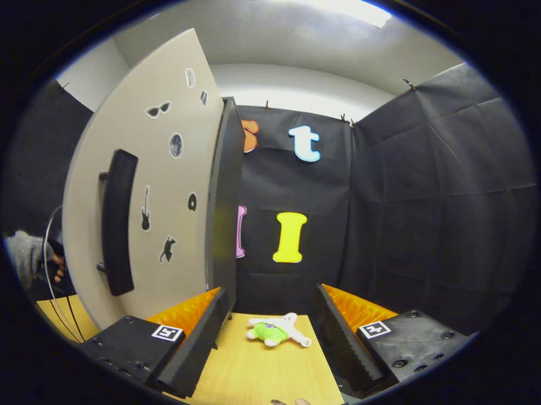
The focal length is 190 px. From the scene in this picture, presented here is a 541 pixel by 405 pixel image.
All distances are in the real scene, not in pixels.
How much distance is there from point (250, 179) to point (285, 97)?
802 mm

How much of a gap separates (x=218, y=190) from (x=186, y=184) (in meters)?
0.136

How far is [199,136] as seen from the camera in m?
0.338

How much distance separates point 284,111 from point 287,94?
296mm

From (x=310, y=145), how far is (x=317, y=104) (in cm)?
47.4

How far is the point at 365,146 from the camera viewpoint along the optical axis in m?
0.901

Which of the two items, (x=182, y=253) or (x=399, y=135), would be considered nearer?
(x=182, y=253)

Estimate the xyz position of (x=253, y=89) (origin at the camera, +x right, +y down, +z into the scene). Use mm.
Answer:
(-130, -995, 1136)

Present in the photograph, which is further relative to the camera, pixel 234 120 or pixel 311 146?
pixel 311 146

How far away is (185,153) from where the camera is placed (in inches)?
11.54

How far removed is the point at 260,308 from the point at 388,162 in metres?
1.145

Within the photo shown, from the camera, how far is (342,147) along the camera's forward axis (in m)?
1.020

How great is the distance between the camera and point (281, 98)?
113.1 centimetres

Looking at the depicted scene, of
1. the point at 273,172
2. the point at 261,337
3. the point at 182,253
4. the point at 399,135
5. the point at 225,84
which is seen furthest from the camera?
the point at 225,84

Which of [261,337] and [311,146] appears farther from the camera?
[311,146]

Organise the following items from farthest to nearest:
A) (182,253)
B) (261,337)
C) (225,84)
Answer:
(225,84) > (261,337) > (182,253)

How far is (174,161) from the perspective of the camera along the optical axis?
0.261m

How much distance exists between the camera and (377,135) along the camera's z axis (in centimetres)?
80.7

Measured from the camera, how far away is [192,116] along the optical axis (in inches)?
11.50

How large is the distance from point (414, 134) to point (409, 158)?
0.137 metres

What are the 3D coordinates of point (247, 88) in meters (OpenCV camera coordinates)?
(-0.174, -1.013, 1.136)

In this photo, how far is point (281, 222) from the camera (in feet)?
3.113

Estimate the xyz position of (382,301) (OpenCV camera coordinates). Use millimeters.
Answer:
(526, 523, 605)
